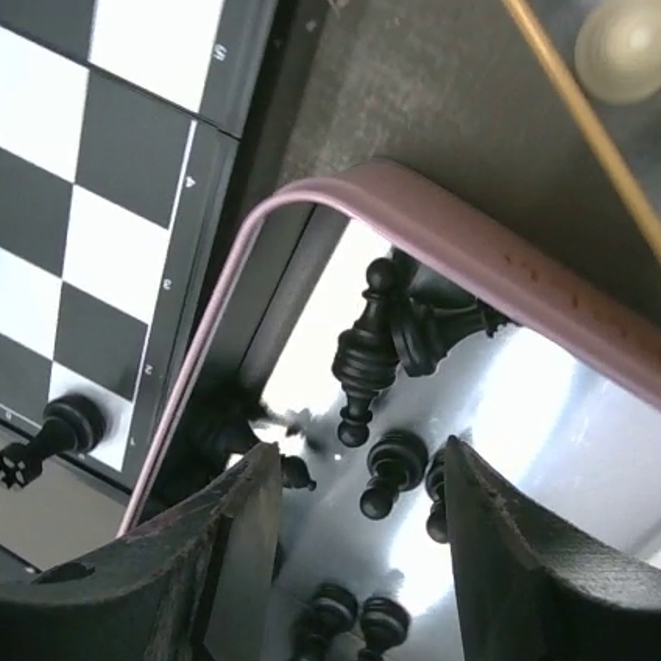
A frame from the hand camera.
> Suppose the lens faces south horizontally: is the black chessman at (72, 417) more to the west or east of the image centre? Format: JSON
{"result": "east"}
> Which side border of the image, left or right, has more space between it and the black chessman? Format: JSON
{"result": "right"}
